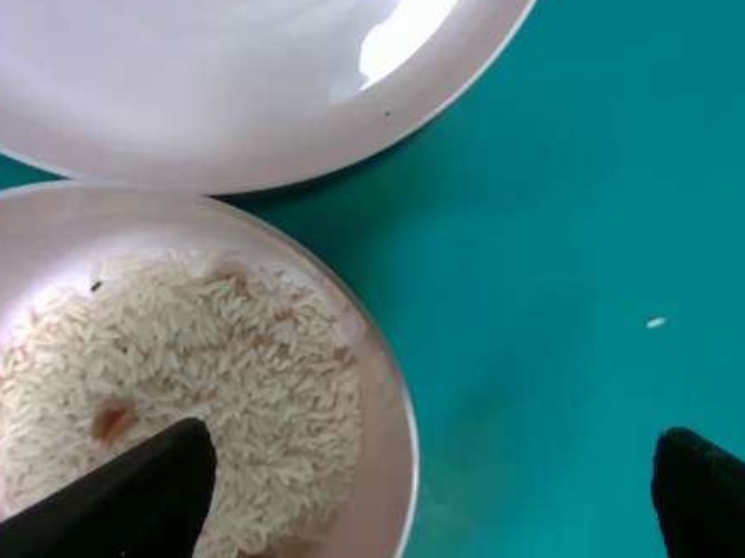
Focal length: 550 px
planar TCP move to the white bowl at (17, 240): Left by 0.090 m and up by 0.024 m
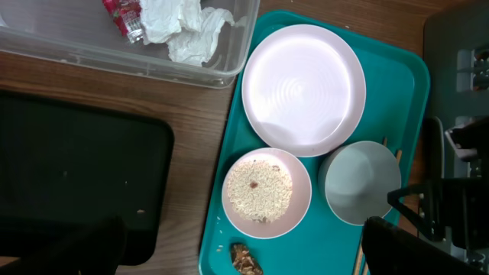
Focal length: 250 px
planar TCP move to the white bowl at (267, 230): Right by 0.031 m and down by 0.191 m
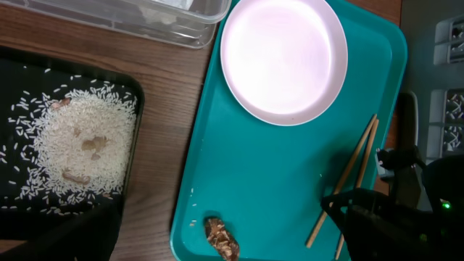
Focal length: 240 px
planar TCP move to the white bowl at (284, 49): Right by 0.072 m and up by 0.030 m
